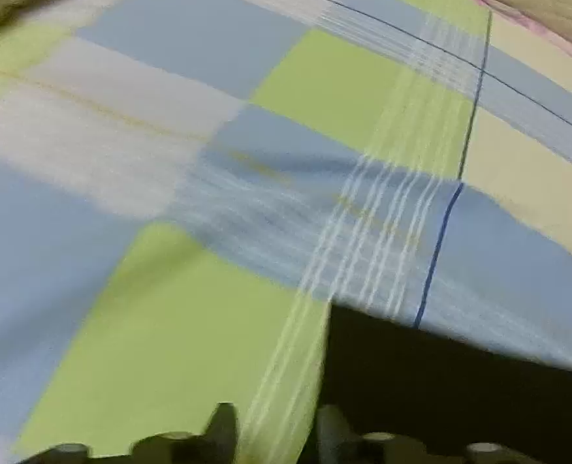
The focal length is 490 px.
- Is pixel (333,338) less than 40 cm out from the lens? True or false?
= True.
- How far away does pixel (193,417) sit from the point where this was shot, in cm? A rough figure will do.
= 19
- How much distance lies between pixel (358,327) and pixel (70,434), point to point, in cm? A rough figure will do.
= 14
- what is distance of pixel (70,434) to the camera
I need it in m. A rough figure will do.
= 0.17
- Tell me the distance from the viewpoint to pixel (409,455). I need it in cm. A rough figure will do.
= 9
